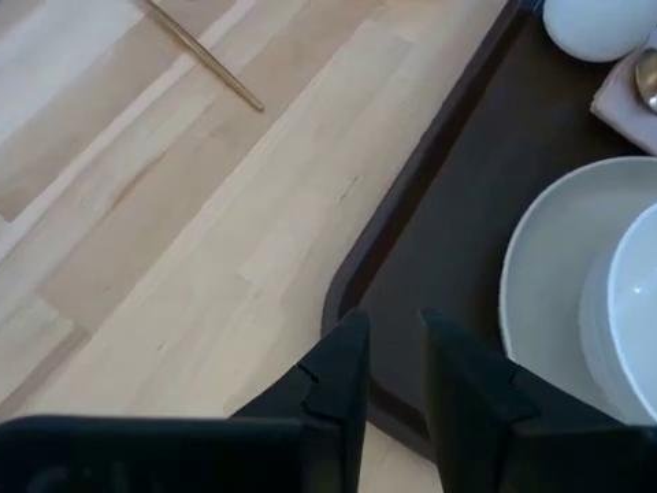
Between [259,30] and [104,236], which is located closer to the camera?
[104,236]

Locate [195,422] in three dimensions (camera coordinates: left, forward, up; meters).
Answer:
(0.011, 0.035, -0.014)

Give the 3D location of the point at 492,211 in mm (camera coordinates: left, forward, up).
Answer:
(-116, 312, 25)

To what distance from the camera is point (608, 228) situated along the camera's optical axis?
0.30m

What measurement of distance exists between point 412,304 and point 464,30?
0.24 meters

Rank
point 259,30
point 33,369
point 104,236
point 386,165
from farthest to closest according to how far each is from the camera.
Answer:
point 259,30 > point 386,165 > point 104,236 > point 33,369

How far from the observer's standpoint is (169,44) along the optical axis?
0.35 meters

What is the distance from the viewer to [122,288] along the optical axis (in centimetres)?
28.4

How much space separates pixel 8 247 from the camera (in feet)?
0.94

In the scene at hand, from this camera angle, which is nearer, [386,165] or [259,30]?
[386,165]

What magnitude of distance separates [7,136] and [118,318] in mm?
158

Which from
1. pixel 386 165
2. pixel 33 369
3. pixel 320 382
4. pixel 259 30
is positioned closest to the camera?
pixel 320 382

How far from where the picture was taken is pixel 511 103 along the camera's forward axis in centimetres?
34.3

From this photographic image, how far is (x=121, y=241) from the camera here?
294 mm

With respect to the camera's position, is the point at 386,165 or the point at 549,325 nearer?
the point at 549,325

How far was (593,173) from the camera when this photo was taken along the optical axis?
298 mm

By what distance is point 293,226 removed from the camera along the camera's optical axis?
1.000 ft

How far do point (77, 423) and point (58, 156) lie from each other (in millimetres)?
332

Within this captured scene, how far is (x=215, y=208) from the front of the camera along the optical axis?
30.5 cm

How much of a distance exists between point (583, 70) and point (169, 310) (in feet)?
1.21

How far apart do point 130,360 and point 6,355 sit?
73 millimetres

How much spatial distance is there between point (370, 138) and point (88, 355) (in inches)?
9.36

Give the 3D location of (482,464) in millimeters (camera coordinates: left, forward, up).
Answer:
(-22, 63, -32)
